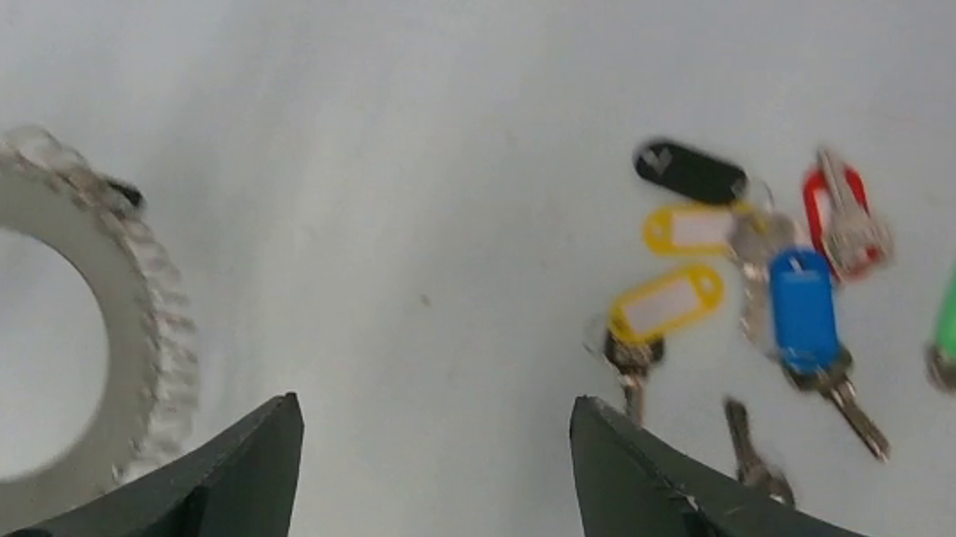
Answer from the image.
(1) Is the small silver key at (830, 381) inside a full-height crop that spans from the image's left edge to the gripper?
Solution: no
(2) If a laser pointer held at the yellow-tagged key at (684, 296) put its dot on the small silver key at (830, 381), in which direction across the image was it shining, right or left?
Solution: right
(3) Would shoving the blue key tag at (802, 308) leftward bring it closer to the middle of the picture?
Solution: yes
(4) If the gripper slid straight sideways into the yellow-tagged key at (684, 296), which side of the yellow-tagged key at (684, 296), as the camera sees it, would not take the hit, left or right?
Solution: right
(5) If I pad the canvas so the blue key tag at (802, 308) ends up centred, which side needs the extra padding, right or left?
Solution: right
